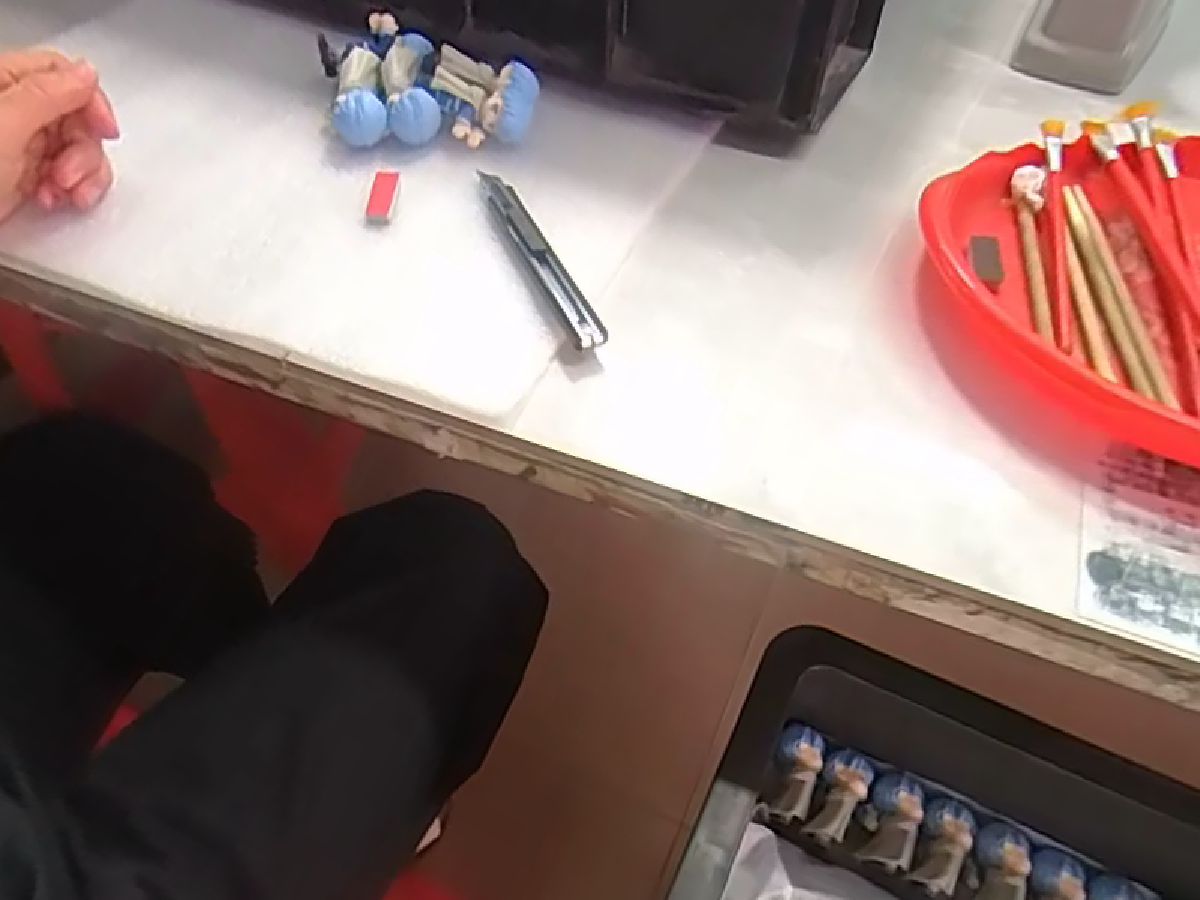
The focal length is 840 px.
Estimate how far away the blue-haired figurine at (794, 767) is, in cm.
45.3
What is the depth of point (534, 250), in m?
0.378
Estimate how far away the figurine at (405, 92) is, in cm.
46.1
